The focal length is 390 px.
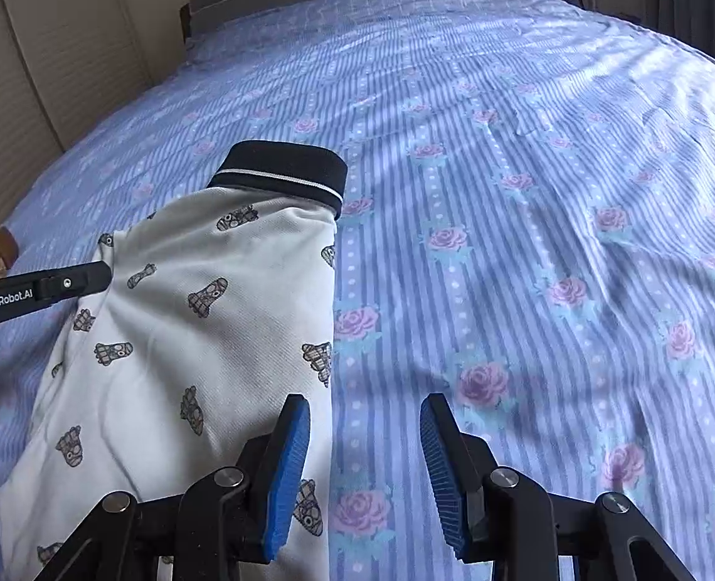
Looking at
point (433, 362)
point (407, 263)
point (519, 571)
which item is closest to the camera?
point (519, 571)

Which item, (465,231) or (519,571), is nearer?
(519,571)

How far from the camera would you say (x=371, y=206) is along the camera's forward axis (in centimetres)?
23.3

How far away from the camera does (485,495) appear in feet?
0.23

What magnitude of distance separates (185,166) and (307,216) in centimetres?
20.6

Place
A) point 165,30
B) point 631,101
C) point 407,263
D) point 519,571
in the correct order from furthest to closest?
point 165,30
point 631,101
point 407,263
point 519,571

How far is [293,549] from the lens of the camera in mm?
107

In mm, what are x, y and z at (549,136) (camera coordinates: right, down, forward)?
(146, -119, 253)

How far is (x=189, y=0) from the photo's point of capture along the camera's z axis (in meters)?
1.52

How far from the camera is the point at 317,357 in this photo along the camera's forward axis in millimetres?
149

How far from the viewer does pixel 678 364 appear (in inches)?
4.92

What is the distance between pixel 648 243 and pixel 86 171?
2.189ft

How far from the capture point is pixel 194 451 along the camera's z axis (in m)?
0.13

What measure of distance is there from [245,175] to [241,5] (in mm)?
1734

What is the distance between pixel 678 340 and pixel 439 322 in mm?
118

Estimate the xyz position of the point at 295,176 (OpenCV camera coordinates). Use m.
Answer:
(-0.034, -0.062, 0.201)

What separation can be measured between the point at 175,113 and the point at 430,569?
0.64 m

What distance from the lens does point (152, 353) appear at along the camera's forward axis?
164mm

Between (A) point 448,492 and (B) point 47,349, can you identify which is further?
(B) point 47,349

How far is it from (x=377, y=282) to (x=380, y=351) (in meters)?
0.04

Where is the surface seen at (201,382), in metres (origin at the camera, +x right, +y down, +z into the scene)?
(-0.064, 0.037, 0.146)

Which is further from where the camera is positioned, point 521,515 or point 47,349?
point 47,349

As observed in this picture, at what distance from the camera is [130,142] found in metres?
0.48
